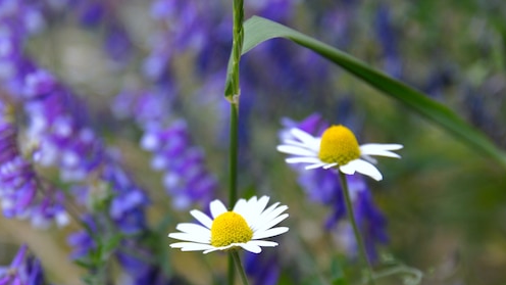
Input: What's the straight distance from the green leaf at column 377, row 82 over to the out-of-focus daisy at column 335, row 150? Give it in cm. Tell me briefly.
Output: Estimated: 3.1 cm.
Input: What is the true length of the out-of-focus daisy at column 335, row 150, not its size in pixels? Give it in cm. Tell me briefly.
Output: About 2.2 cm.
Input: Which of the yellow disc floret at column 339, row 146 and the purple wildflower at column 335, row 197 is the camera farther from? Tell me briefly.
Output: Looks like the purple wildflower.
